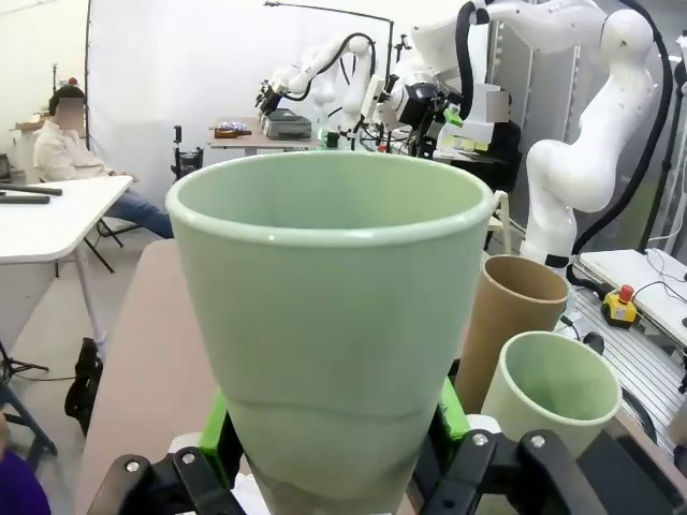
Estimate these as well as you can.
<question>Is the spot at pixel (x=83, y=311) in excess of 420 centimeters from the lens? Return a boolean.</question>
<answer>false</answer>
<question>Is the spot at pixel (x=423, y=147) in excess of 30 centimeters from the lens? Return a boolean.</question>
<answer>true</answer>
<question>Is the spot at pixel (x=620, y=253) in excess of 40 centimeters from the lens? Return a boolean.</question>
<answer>true</answer>
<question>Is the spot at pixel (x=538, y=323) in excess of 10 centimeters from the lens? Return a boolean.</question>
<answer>true</answer>
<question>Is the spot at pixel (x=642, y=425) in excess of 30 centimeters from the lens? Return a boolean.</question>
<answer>true</answer>
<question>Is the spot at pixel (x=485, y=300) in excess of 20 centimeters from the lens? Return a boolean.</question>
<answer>true</answer>
